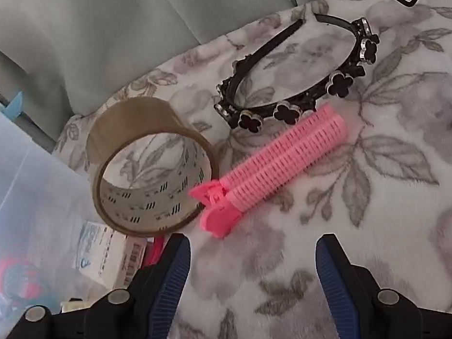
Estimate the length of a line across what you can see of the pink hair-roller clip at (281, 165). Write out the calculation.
Physical span: about 10.1 cm
Endpoints: (200, 217), (345, 125)
Span in the image = sqrt((345 - 200)^2 + (217 - 125)^2) = 172 px
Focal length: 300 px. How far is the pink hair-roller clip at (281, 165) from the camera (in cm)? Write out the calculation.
Depth = focal length * physical span / span in the image = 300 * 10.1 / 172 = 17.6 cm
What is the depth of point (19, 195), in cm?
18.1
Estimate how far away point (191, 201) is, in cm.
21.4
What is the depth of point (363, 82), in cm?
19.0
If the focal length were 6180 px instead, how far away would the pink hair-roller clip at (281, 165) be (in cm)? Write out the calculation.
Depth = focal length * physical span / span in the image = 6180 * 10.1 / 172 = 362.9 cm
